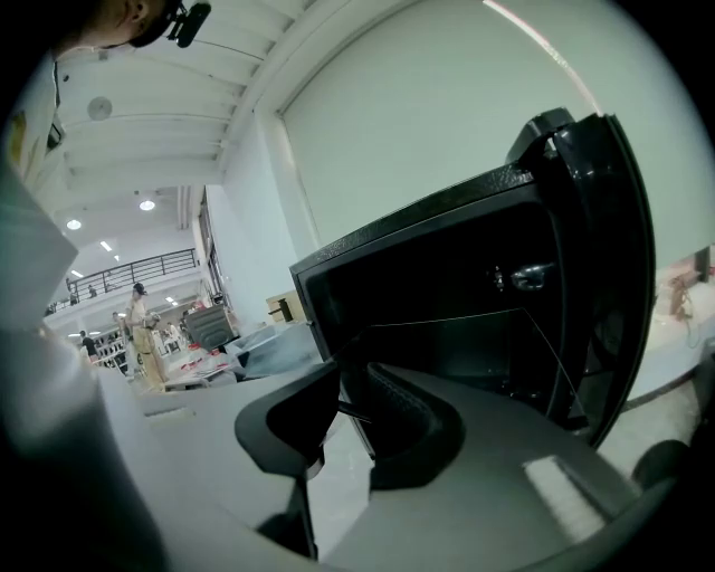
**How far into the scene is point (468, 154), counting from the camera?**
51.2 cm

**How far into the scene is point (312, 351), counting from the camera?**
94.2 cm

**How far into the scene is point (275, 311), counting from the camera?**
108.1 cm

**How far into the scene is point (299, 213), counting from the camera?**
108.0 cm

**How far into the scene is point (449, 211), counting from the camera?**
12.3 cm

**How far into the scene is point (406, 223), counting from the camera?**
14.9 cm

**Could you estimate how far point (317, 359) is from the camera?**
96.0 cm

